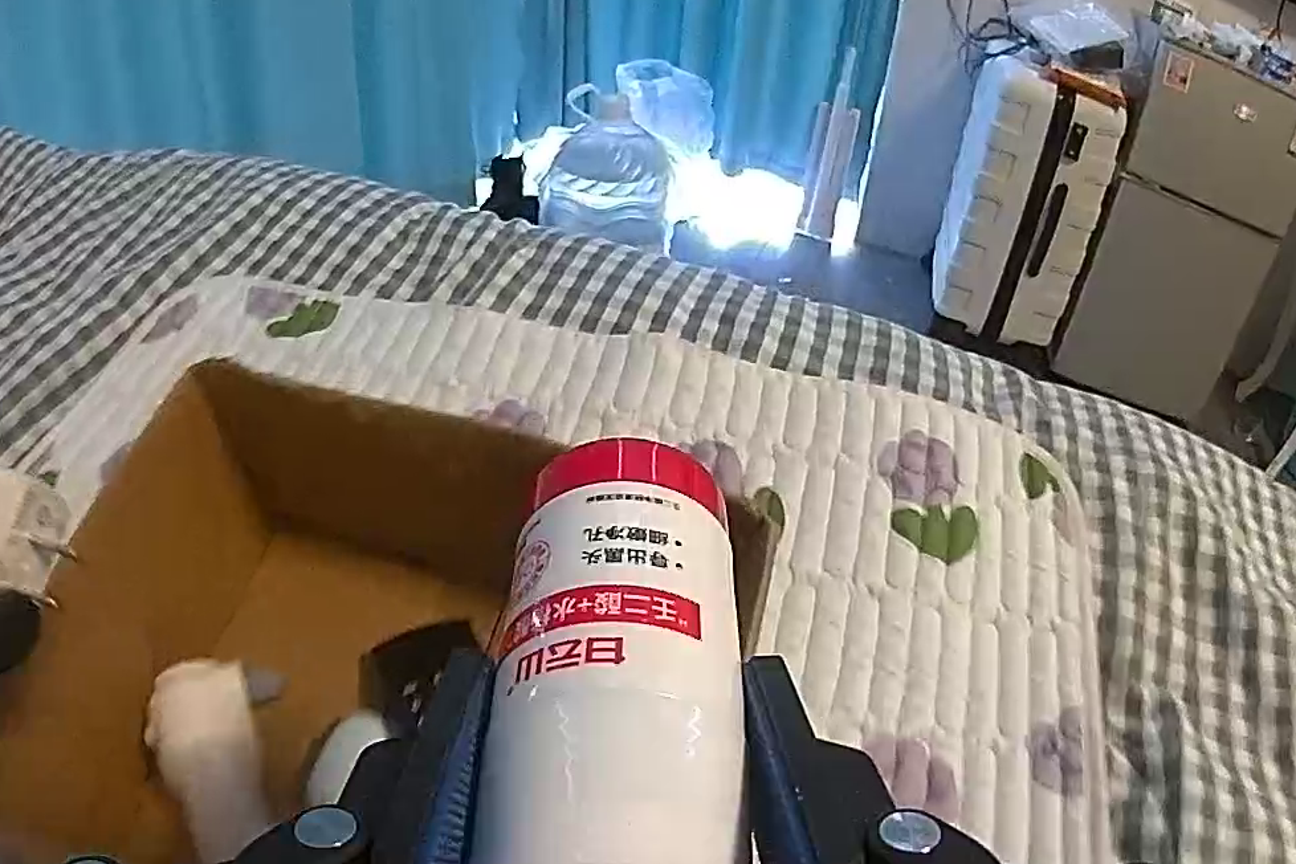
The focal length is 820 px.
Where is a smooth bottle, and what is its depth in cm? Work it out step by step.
Location: (619, 673)
Edge pixels: (495, 683), (744, 713)
Span in pixels = sqrt((744 - 495)^2 + (713 - 683)^2) = 251 px
Real span ≈ 3.2 cm
Distance from the camera = focal length * real span / span in pixels = 820 * 3.2 / 251 = 10.5 cm
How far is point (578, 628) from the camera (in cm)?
10.2
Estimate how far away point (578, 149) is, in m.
1.447
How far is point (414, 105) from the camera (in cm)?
157.7
